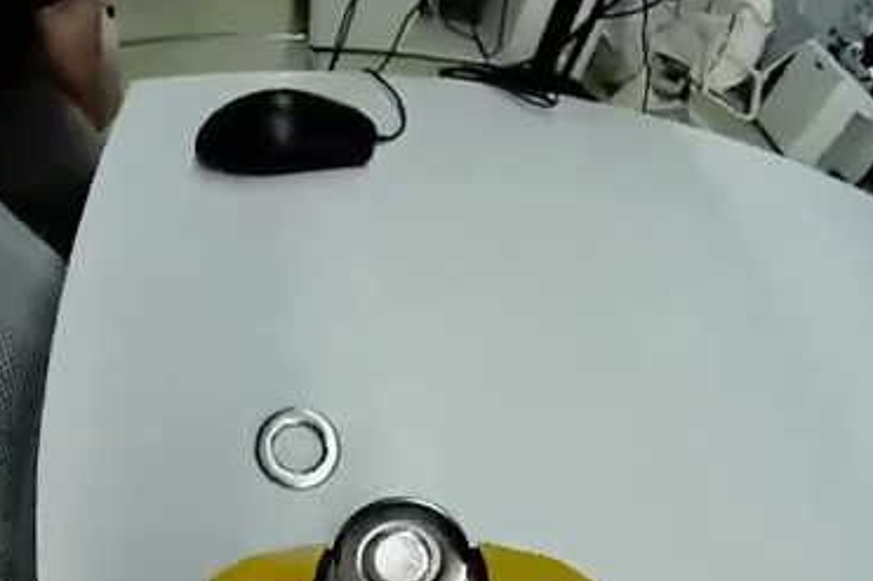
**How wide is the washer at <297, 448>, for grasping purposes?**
Roughly 1.4 in.

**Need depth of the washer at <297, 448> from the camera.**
Close to 8.2 in.

